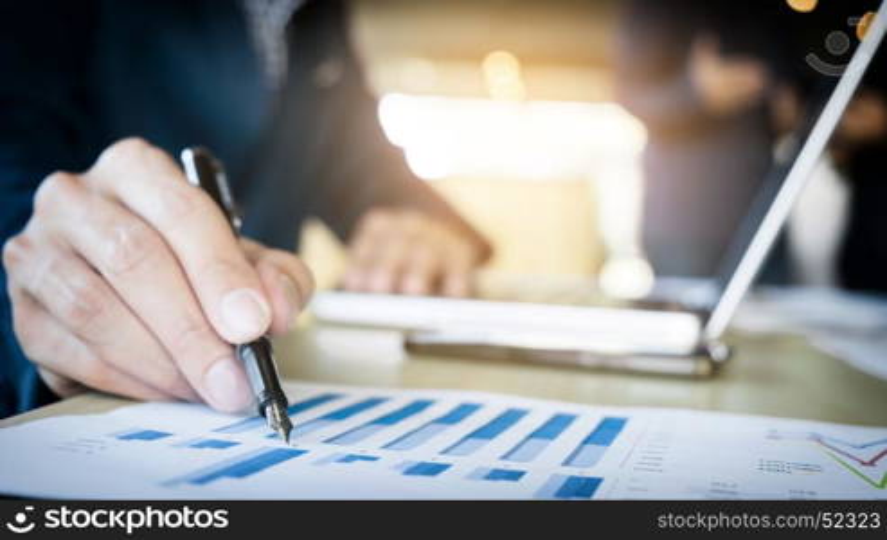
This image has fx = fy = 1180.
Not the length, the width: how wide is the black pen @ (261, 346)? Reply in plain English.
The black pen @ (261, 346) is approximately 1.4 cm in width.
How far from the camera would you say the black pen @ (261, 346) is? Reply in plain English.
The distance from the camera to the black pen @ (261, 346) is 47.3 cm.
